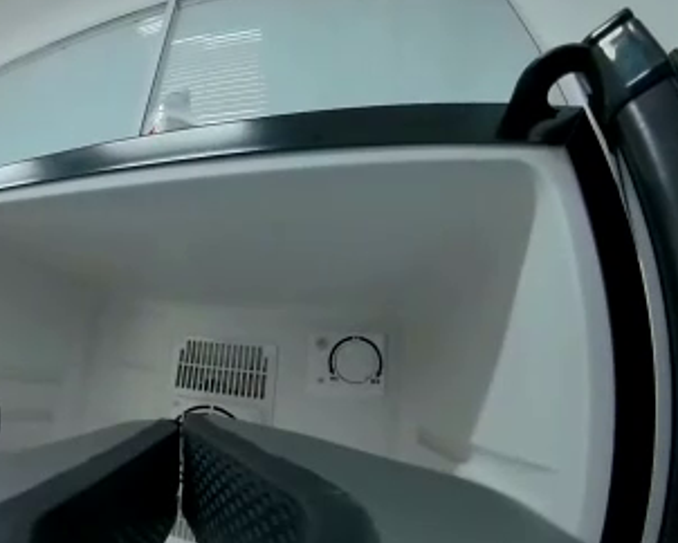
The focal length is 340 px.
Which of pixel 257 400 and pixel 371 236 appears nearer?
pixel 371 236

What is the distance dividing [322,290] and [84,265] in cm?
18.9

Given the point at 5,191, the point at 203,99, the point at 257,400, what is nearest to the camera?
the point at 5,191

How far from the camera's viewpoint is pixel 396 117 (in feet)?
0.430

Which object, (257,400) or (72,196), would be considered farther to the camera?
(257,400)

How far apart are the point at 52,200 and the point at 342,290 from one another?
203mm

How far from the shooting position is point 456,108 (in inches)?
5.22

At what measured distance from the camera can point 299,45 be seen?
31.86 inches

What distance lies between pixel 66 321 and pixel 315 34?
0.922m

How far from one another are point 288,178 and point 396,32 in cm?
92.1

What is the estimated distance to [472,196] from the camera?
0.458 ft

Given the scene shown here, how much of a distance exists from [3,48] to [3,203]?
6.277ft

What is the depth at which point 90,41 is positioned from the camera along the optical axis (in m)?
0.868

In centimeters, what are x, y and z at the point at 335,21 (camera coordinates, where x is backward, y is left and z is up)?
(-83.8, -4.3, 67.7)

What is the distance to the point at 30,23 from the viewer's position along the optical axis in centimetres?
94.6

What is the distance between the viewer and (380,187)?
0.452 ft

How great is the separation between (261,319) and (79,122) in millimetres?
953

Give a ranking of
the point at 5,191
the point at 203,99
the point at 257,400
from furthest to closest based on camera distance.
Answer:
the point at 203,99 → the point at 257,400 → the point at 5,191

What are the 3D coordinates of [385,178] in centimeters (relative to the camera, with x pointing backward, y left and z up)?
(-13.3, -1.8, 3.5)

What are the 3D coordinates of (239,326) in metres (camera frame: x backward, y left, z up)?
(-0.303, 0.088, -0.052)

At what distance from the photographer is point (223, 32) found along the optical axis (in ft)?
2.752

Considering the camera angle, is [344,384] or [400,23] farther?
[400,23]

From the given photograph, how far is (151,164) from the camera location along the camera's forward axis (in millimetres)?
125
